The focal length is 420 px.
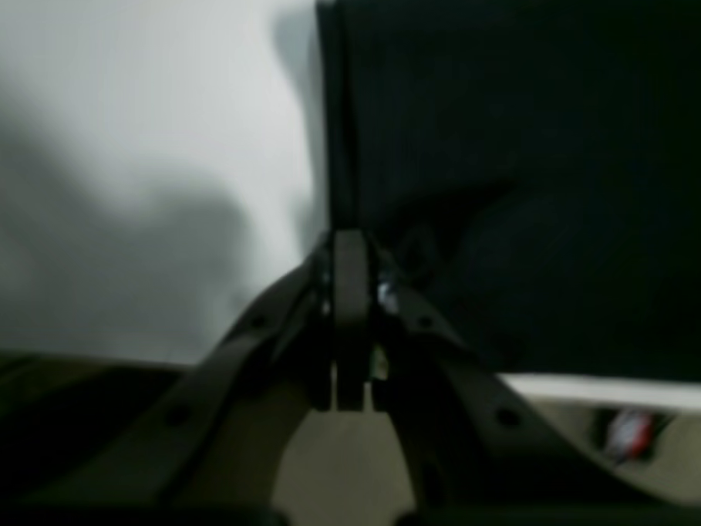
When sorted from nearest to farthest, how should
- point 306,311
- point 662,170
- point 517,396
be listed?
point 517,396
point 306,311
point 662,170

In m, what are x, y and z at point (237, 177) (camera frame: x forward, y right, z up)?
(0.198, -0.053, 0.041)

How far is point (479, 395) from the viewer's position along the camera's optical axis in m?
0.066

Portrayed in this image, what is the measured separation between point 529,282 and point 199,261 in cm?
16.0

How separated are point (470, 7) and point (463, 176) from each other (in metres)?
0.070

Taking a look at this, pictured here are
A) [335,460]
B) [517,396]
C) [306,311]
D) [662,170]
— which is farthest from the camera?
[335,460]

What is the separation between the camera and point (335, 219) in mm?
198

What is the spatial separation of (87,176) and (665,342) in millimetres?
281

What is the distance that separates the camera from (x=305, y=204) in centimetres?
19.7

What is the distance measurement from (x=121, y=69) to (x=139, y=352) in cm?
14.7

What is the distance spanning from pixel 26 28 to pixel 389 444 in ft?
3.204

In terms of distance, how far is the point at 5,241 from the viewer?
22.3 cm

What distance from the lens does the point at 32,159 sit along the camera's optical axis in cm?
21.0

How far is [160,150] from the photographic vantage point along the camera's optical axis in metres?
0.200

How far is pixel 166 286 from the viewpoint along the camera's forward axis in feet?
0.722

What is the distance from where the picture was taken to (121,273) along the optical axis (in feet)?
0.727

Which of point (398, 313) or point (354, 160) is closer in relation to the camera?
point (398, 313)

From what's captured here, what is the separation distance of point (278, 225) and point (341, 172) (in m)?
0.040

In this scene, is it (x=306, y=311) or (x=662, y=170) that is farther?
(x=662, y=170)

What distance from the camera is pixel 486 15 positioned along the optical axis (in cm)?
17.7

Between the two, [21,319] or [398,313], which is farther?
[21,319]

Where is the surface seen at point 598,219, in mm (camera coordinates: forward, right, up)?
(183, 108, 19)

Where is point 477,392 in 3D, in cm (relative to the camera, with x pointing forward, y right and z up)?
(6.7, 2.0, -2.1)
